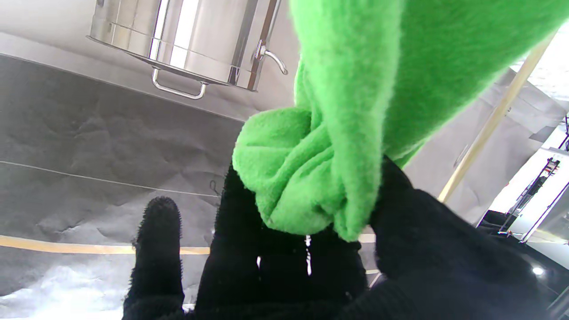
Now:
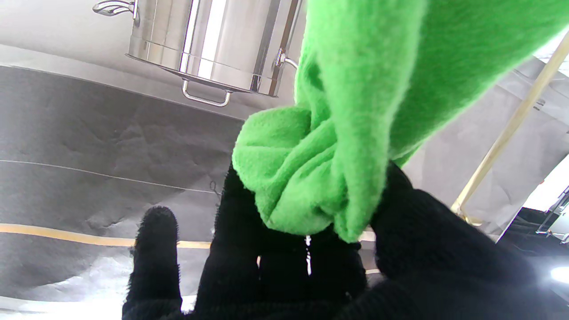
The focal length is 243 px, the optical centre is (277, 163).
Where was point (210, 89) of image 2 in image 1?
[184, 79]
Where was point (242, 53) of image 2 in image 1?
[219, 43]
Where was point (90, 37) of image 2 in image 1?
[45, 14]
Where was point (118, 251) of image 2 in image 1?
[75, 259]
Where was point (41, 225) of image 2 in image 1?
out of view
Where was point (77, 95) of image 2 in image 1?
[27, 80]
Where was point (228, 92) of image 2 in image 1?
[204, 84]
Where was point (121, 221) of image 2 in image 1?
[79, 224]
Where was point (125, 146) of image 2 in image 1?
[84, 140]
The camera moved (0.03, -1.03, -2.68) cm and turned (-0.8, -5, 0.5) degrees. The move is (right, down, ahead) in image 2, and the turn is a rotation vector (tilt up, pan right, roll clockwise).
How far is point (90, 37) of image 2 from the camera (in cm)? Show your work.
Same point in image 1: (45, 14)
Lens distortion: too large to triangulate
Estimated depth: about 40.0 cm
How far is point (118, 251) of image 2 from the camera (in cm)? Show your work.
Same point in image 1: (75, 259)
Lens distortion: small
With the camera's turn undone = (75, 259) rotated by (0.8, 5, -0.5) degrees = (110, 251)
Parallax in x = 110 - 118 = -8 px, too small to triangulate
Estimated depth: about 52.2 cm
